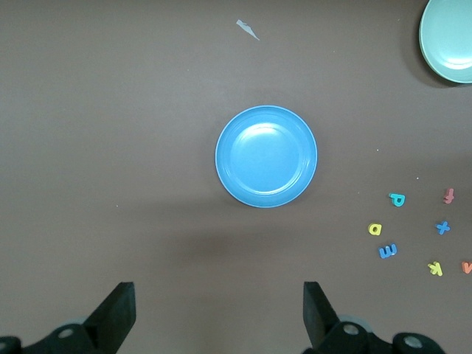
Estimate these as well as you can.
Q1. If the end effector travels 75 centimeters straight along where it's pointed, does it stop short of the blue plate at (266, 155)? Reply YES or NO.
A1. NO.

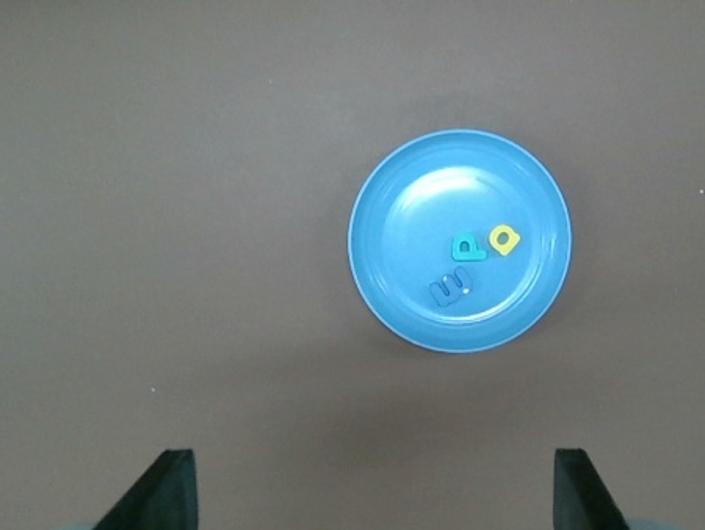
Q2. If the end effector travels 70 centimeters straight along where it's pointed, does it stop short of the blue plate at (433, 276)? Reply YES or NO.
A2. NO.

